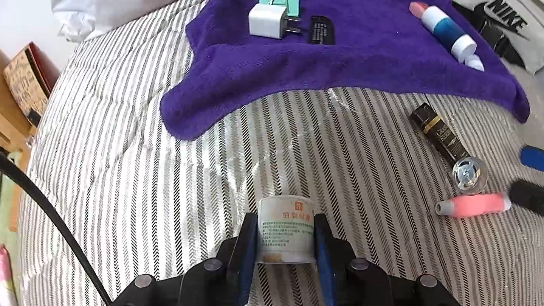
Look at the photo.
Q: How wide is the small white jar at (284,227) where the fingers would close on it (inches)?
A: 1.0 in
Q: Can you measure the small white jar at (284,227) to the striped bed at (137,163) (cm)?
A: 11.4 cm
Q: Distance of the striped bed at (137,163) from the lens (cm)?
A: 13.9 cm
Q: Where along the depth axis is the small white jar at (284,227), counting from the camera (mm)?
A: 100 mm
